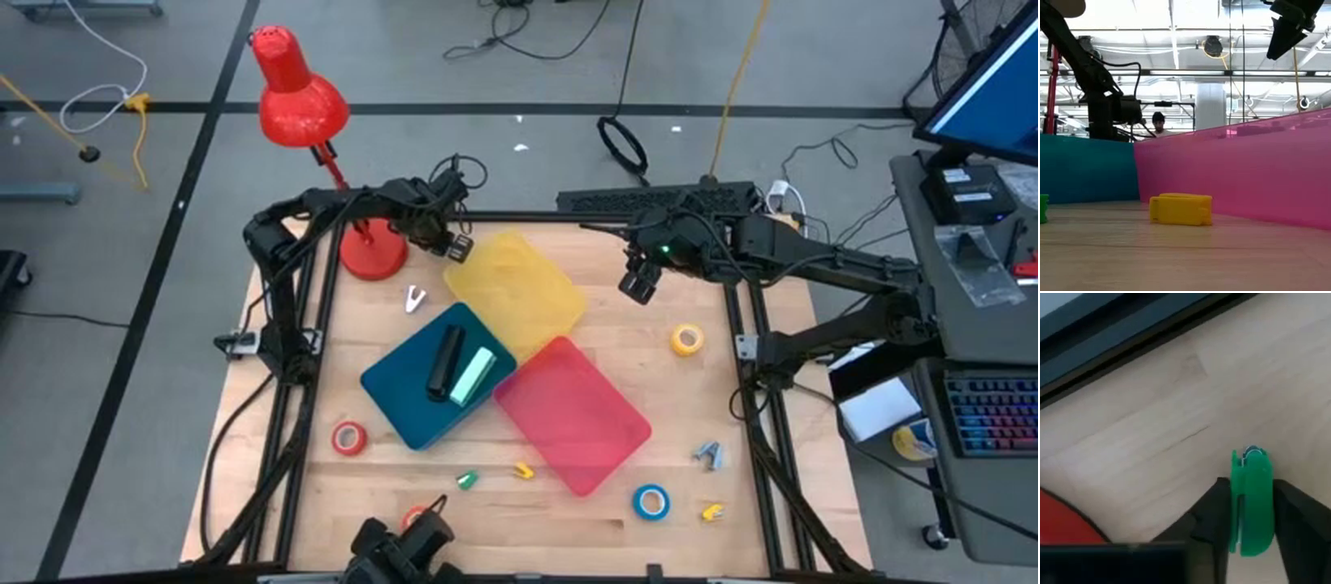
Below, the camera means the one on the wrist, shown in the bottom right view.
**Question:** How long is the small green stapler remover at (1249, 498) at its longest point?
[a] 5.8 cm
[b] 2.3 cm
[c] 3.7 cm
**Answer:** [c]

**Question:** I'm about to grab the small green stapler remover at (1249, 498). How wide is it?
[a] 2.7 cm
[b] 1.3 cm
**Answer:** [b]

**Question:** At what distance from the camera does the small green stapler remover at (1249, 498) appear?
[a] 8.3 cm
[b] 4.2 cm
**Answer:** [a]

